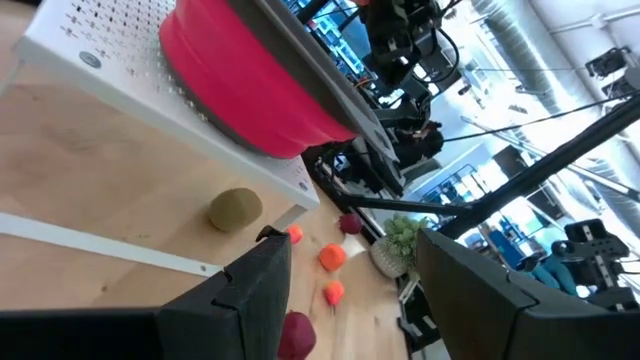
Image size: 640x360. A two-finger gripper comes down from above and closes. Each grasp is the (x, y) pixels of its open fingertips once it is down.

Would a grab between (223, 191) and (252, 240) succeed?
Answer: Yes

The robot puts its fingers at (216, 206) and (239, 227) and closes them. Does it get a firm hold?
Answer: No

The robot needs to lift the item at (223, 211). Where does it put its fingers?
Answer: [[213, 190], [250, 240]]

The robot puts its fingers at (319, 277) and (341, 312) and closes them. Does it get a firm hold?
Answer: Yes

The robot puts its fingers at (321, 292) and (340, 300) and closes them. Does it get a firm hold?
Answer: Yes

